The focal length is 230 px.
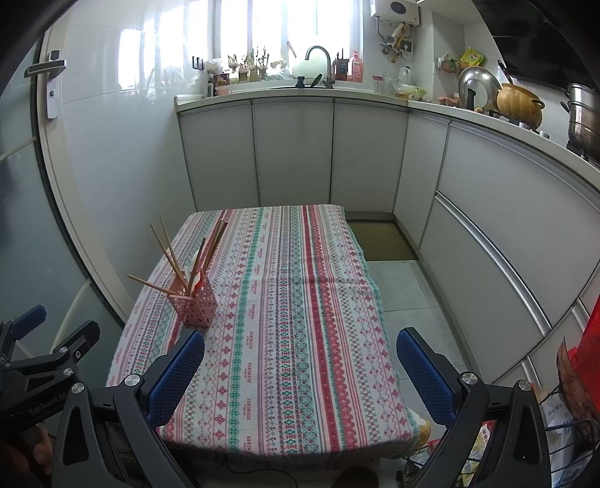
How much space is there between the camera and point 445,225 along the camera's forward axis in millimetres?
803

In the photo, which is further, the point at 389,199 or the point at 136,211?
the point at 389,199

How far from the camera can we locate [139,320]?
452 mm

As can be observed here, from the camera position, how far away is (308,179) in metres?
1.21

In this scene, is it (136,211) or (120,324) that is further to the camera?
(136,211)

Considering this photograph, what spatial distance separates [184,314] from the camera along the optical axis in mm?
435

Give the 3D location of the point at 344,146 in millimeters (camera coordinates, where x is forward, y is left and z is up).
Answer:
(1088, -225, 613)

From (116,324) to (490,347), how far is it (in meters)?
1.13

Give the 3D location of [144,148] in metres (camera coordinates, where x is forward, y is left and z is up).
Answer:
(0.705, 0.645, 0.479)

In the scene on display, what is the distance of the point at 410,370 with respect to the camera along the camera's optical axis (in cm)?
9.7

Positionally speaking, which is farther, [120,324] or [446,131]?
[446,131]

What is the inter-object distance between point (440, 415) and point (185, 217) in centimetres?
133.3

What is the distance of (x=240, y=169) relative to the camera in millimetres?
1150

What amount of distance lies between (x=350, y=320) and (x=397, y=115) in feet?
3.59

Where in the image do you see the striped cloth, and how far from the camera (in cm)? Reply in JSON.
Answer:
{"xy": [300, 300], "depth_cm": 52.0}

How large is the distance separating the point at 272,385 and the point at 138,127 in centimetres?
99.6

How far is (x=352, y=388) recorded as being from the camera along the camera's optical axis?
0.36 m

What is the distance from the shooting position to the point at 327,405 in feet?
1.12
